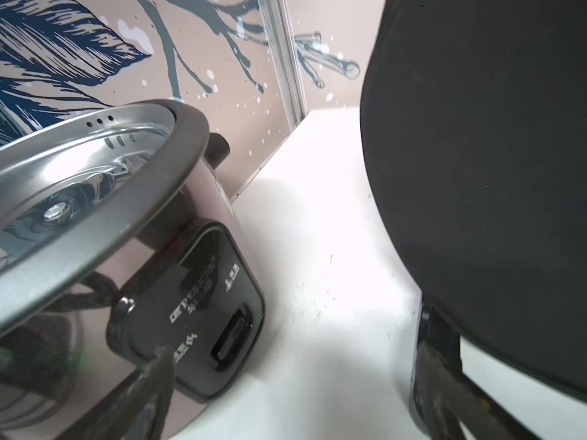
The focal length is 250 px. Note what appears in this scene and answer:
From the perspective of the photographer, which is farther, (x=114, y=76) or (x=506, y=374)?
(x=114, y=76)

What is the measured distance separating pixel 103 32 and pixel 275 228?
0.962 ft

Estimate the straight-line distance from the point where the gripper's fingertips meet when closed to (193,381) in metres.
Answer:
0.078

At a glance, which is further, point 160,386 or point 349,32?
point 349,32

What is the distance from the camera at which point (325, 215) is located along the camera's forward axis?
321mm

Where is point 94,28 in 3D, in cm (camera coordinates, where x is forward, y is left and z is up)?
(27.3, 22.4, 20.2)

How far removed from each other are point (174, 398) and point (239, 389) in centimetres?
8.2

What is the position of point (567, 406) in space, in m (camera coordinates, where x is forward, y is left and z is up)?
(0.152, -0.166, -0.106)

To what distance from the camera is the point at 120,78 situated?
30.1cm

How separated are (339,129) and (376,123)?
0.347 meters

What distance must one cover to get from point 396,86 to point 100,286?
0.169 meters

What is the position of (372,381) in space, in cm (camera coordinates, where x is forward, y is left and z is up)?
(18.5, -5.9, -11.2)

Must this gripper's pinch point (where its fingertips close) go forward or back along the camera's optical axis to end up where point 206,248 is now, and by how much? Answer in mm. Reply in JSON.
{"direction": "forward", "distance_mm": 39}

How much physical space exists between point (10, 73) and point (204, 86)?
226 mm

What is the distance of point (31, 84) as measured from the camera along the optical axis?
23.7 centimetres

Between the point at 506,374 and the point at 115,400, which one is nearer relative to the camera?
the point at 115,400

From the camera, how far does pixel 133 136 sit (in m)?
0.193

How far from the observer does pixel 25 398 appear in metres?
0.099

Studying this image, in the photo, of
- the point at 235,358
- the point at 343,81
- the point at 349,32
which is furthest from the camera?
the point at 343,81

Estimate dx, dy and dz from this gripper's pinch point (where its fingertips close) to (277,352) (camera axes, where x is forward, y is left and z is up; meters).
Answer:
(0.120, 0.014, -0.059)

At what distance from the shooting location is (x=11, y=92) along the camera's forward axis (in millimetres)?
227

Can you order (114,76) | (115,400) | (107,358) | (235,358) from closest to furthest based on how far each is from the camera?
(115,400) < (107,358) < (235,358) < (114,76)

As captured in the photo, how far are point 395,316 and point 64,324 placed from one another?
21.5 cm

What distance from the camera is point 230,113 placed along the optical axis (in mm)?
462

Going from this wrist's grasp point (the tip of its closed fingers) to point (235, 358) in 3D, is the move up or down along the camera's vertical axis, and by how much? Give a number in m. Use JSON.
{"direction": "down", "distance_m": 0.037}

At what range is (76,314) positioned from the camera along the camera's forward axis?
0.093 meters

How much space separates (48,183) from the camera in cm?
18.6
